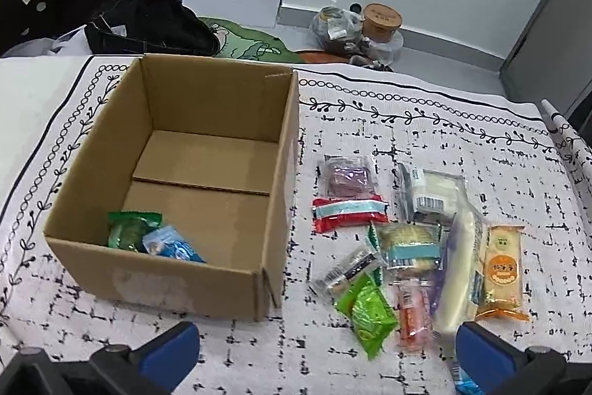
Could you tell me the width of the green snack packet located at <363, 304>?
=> Approximately 3.3 centimeters.
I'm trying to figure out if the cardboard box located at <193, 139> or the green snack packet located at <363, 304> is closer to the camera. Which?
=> The green snack packet.
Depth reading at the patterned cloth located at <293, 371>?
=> Approximately 28.2 centimeters.
